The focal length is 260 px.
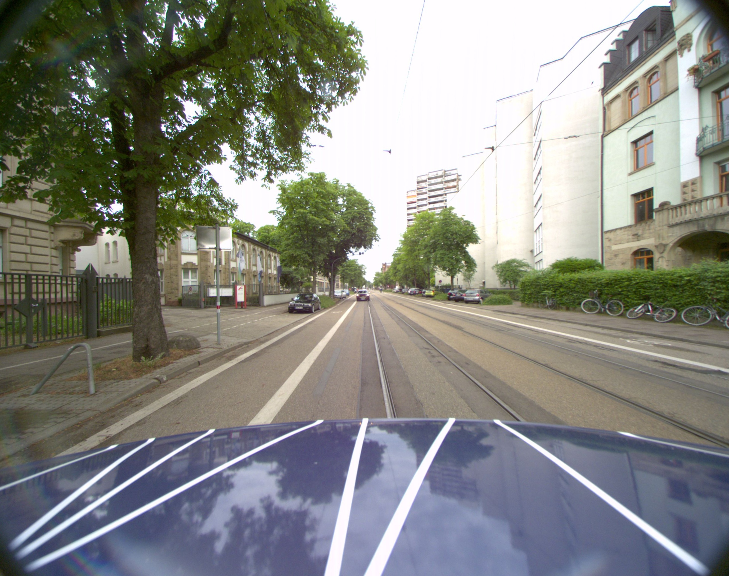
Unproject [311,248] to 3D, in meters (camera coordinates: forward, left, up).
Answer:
(25.84, 5.52, 4.24)

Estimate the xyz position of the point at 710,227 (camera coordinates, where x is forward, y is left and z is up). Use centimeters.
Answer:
(1132, -1522, 279)

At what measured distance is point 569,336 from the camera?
876 centimetres

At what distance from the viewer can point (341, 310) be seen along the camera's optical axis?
20.7 meters

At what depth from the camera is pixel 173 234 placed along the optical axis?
234 inches

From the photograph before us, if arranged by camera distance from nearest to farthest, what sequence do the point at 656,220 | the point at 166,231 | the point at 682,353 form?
the point at 166,231 → the point at 682,353 → the point at 656,220

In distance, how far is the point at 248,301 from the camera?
22266 mm

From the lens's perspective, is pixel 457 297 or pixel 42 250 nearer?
pixel 42 250

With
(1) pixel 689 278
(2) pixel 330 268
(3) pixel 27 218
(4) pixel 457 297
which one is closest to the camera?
(1) pixel 689 278

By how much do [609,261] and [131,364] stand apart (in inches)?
1022

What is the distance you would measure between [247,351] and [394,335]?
4774mm

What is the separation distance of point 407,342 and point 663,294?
1035 cm

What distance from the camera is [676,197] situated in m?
14.3

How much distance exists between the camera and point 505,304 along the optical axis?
2212 cm

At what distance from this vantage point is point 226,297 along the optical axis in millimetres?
21844

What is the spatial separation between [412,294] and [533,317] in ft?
129

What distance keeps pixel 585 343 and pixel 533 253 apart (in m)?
28.4

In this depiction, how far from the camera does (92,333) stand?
319 inches

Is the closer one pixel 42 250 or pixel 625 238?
pixel 42 250

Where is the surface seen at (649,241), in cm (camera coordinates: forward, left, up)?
(1561, -1732, 300)

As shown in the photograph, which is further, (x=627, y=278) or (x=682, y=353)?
(x=627, y=278)

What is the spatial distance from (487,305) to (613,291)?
10311 mm

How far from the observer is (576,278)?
1403 centimetres
